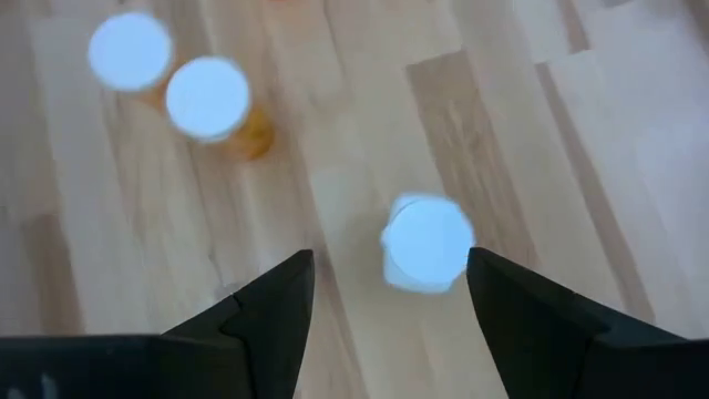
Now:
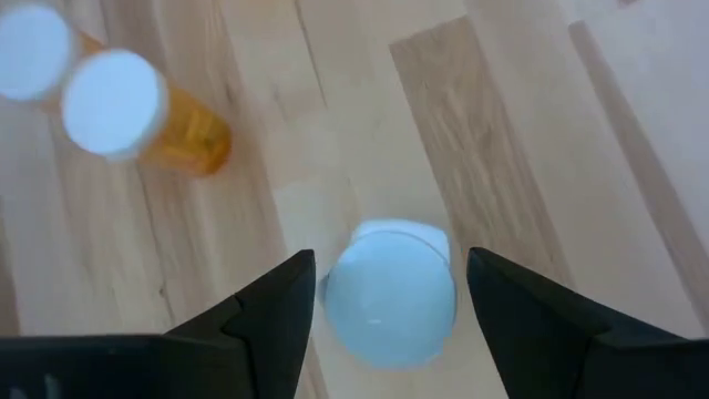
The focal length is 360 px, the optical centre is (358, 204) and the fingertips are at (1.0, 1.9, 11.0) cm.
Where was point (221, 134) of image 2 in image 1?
[267, 127]
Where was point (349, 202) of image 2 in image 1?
[371, 186]
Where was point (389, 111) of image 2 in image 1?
[403, 118]
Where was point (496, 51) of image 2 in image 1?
[485, 79]
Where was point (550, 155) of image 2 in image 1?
[520, 158]
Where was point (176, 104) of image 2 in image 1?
[253, 105]
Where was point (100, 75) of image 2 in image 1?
[198, 78]
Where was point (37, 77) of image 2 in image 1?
[141, 73]
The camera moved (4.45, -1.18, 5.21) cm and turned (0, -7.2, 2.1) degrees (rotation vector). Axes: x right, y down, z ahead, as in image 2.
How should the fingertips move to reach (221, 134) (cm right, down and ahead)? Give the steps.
Same point in image 1: (267, 127)
Lens distortion: small
Without the rotation = (267, 127) rotated by (0, 7.2, -2.1) degrees = (311, 131)
Disparity in x = 311 - 221 = 90 px
Pixels from centre = 311 - 358 = -47 px
Depth = (focal length * move right - pixels from centre * move ahead) / disparity = (360 * 4.45 - (-47) * 5.21) / 90 = (1602 - (-244.87)) / 90 = 1846.87 / 90 = 20.5 cm
Right of the camera = (x - centre x) * depth / focal length = (221 - 358) * 20.5 / 360 = -7.8 cm
Down from the camera = (y - centre y) * depth / focal length = (134 - 204) * 20.5 / 360 = -4.0 cm
From the fingertips = (right, down, depth) - fingertips = (-7.8, -4.0, 20.5) - (1.0, 1.9, 11.0) = (-8.8, -5.9, 9.5) cm
Would closing now pinch that exact spot? no
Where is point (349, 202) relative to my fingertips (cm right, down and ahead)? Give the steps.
Same point in image 1: (371, 186)
Lens distortion: small
Without the rotation = (371, 186) rotated by (0, 7.2, -2.1) degrees = (416, 184)
Disparity in x = 416 - 349 = 67 px
Pixels from centre = 416 - 358 = 58 px
Depth = (focal length * move right - pixels from centre * move ahead) / disparity = (360 * 4.45 - 58 * 5.21) / 67 = (1602 - 302.18) / 67 = 1299.82 / 67 = 19.4 cm
Right of the camera = (x - centre x) * depth / focal length = (349 - 358) * 19.4 / 360 = -0.5 cm
Down from the camera = (y - centre y) * depth / focal length = (202 - 204) * 19.4 / 360 = -0.1 cm
From the fingertips = (right, down, depth) - fingertips = (-0.5, -0.1, 19.4) - (1.0, 1.9, 11.0) = (-1.5, -2.0, 8.4) cm
Would closing now pinch that exact spot? no
